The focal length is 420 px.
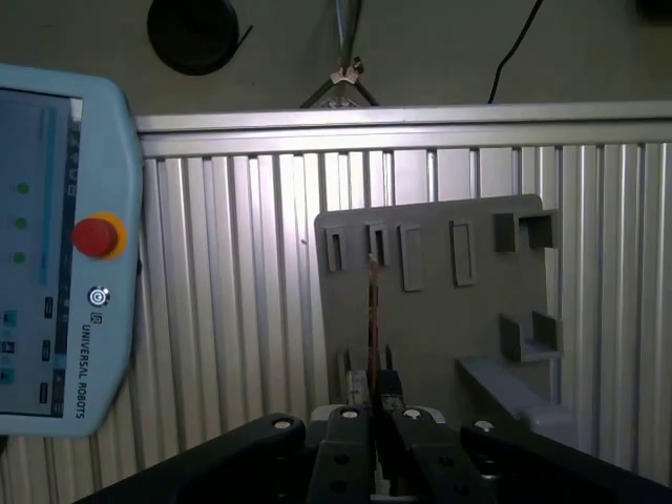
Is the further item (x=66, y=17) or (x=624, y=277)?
(x=66, y=17)

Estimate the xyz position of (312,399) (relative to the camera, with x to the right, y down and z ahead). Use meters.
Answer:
(-0.022, 0.132, 0.383)

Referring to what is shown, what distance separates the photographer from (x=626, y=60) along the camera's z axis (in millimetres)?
1225

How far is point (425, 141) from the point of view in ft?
1.212

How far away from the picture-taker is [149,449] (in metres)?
0.376

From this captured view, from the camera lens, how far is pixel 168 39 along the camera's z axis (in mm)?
1089

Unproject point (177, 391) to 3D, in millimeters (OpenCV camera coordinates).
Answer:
(-145, 123, 377)

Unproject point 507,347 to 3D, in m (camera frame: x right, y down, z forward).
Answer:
(0.155, 0.082, 0.374)

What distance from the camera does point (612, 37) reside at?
1.214m

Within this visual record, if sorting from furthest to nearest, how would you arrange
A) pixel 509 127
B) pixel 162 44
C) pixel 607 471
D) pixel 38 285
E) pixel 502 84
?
pixel 502 84 → pixel 162 44 → pixel 509 127 → pixel 38 285 → pixel 607 471

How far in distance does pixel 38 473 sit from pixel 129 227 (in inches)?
9.79

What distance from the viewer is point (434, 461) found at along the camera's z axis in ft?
0.288

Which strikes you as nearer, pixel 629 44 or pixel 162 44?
pixel 162 44

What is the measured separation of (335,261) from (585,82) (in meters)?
1.250

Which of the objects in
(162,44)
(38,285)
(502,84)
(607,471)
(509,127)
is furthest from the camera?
(502,84)

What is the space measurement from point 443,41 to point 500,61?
0.174 meters

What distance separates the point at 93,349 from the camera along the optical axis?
1.099ft

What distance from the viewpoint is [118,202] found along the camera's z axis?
32.6 cm

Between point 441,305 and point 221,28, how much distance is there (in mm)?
1051

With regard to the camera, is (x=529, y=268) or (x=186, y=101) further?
(x=186, y=101)

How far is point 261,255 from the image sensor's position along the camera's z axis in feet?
1.216

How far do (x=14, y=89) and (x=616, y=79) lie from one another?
147.5 cm

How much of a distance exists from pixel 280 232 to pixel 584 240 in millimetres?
282
